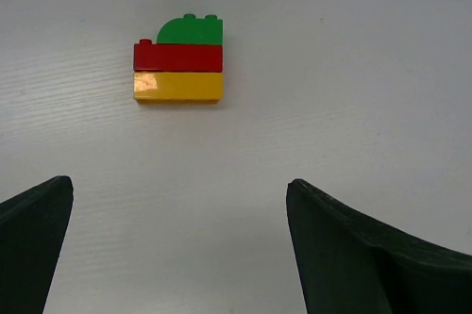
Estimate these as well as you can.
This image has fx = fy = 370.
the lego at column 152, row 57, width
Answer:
18 millimetres
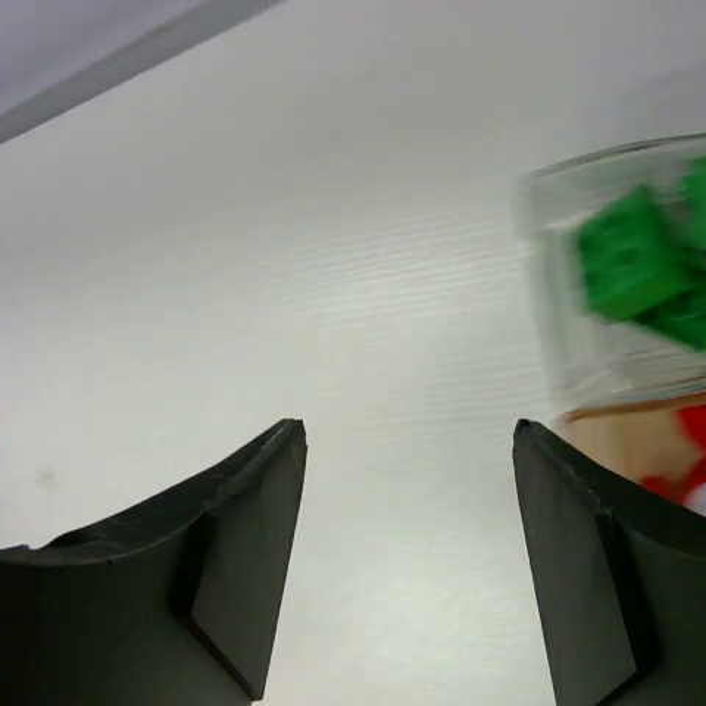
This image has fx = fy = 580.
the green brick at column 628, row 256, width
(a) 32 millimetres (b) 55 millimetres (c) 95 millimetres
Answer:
(a)
